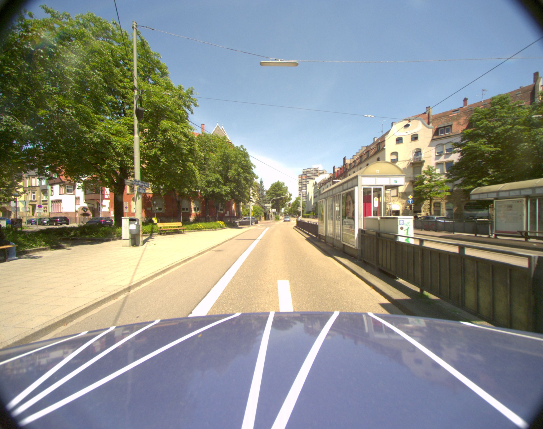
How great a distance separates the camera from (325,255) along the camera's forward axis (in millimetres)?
7525

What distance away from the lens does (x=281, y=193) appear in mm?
60085

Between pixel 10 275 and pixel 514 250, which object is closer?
pixel 10 275

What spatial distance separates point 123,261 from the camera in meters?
6.56

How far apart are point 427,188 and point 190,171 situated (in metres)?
35.6

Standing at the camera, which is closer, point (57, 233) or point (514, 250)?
point (514, 250)

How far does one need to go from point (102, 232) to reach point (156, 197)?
2303 cm

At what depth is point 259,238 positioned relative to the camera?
14.2m

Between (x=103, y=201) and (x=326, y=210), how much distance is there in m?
50.5

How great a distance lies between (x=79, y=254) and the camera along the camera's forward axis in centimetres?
726

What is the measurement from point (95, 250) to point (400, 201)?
1746 inches

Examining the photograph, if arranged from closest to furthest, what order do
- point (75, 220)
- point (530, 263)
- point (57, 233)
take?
point (530, 263), point (57, 233), point (75, 220)

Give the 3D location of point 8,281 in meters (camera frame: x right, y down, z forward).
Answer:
(-6.11, 1.50, 4.41)

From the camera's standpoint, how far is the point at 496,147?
18344 millimetres

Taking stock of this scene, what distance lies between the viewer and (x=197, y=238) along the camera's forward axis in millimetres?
12985

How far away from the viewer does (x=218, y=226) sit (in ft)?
63.3

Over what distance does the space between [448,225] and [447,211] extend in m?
27.1

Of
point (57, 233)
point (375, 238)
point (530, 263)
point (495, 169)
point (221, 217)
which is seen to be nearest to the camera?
point (375, 238)

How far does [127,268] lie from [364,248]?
23.0 ft

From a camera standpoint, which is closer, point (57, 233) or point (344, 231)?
point (344, 231)

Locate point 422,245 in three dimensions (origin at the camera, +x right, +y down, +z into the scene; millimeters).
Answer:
(7700, 1499, 9798)

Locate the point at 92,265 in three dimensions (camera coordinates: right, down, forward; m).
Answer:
(-5.62, 1.52, 5.97)

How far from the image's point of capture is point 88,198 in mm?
40556
